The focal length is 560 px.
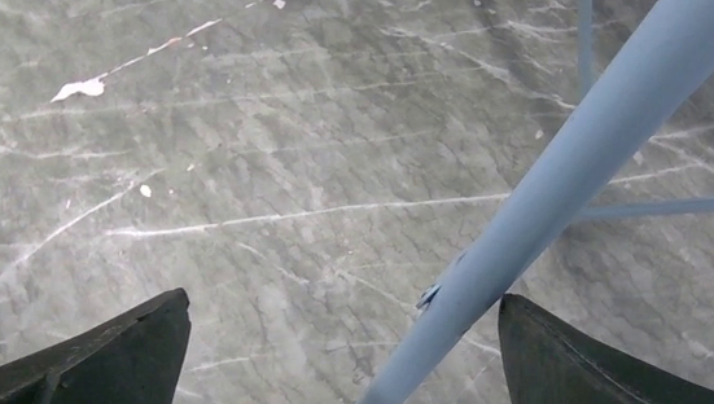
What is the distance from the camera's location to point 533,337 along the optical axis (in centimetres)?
11.7

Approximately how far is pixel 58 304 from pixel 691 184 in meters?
0.353

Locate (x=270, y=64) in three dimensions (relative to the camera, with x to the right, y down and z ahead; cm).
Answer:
(-5.2, -8.3, 34.6)

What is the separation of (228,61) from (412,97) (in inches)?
4.52

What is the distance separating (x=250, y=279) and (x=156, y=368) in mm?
180

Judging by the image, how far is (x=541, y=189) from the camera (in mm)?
111

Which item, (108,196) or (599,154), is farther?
(108,196)

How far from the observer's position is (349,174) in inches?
12.59

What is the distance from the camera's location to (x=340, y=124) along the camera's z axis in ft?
1.083

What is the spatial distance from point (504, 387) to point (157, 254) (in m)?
0.199

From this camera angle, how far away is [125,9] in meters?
0.368

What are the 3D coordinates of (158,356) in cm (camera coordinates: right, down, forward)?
(-4.6, 3.6, 12.7)

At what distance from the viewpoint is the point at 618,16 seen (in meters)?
0.341

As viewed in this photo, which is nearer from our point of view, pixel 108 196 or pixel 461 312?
pixel 461 312

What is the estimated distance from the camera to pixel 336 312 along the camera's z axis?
295 mm

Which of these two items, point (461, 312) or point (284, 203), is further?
point (284, 203)

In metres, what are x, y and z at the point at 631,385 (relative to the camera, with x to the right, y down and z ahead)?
(0.042, 0.028, 0.083)

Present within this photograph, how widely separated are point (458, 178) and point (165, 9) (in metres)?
0.215

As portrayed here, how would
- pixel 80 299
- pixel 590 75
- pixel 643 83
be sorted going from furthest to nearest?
pixel 590 75 → pixel 80 299 → pixel 643 83

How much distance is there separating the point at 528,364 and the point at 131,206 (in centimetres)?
26.4

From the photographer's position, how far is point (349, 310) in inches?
11.59

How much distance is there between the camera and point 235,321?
0.297 m

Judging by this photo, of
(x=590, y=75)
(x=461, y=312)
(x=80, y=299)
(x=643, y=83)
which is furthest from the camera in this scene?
(x=590, y=75)
